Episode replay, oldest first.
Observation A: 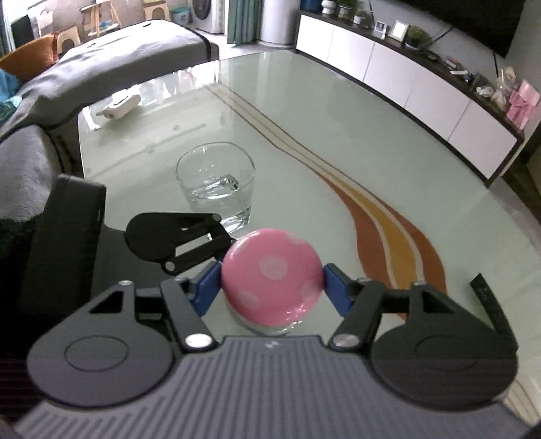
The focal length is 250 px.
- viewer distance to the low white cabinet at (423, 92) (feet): 6
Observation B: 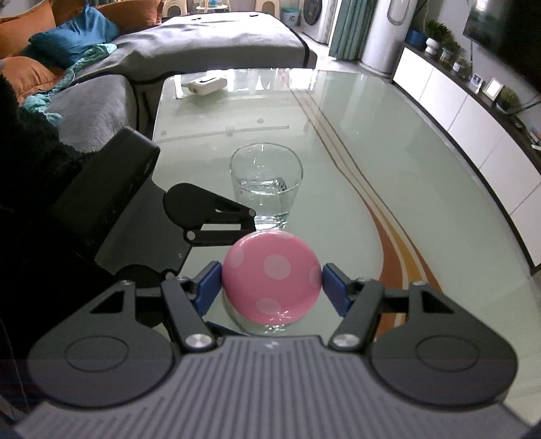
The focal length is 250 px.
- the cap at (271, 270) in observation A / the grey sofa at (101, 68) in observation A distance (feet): 4
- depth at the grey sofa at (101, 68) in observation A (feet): 3
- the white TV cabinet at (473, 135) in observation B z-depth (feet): 6
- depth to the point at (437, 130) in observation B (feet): 7
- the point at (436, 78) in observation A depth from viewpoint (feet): 5
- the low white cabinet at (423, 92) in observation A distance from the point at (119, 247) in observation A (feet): 8
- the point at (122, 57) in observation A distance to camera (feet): 3
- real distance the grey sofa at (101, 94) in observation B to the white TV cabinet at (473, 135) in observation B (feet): 9
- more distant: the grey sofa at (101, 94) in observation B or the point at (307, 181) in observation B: grey sofa at (101, 94) in observation B
